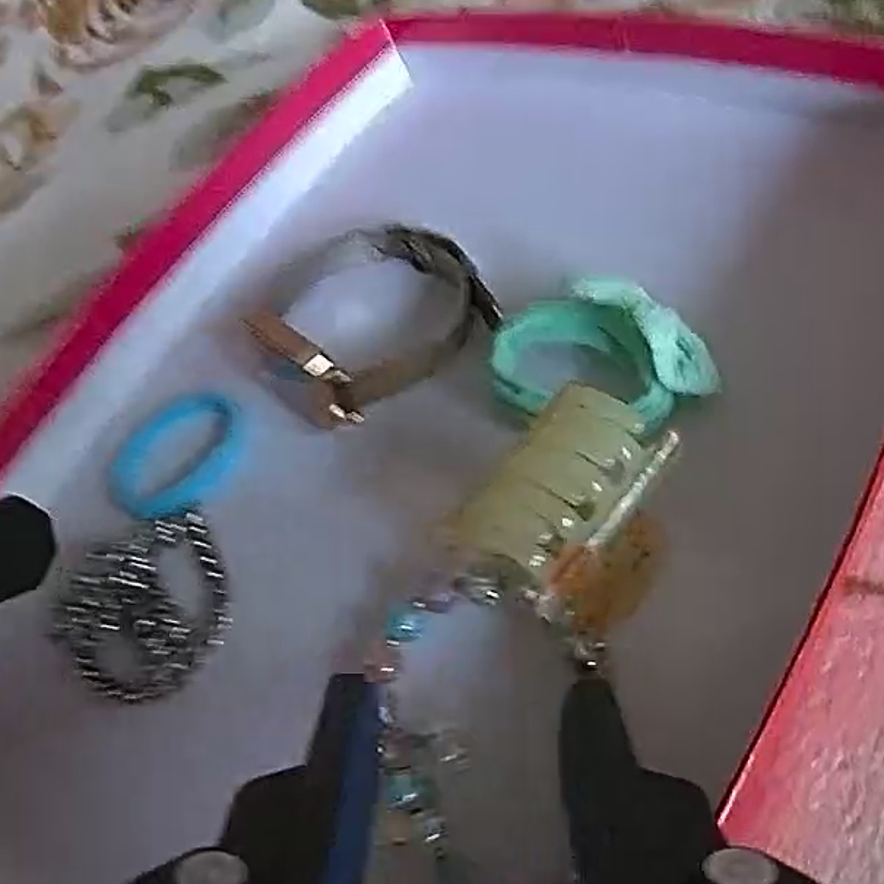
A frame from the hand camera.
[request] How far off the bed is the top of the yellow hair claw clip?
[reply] 2.8cm
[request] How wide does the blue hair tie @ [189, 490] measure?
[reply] 4.2cm
